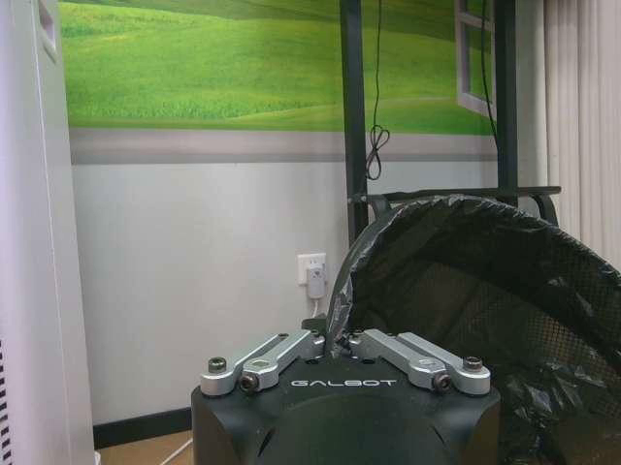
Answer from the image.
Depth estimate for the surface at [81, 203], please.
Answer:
roughly 895 mm
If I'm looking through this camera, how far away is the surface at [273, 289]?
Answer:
roughly 1054 mm
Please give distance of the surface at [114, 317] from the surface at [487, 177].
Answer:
roughly 1194 mm
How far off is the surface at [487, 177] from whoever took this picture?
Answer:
roughly 1273 mm
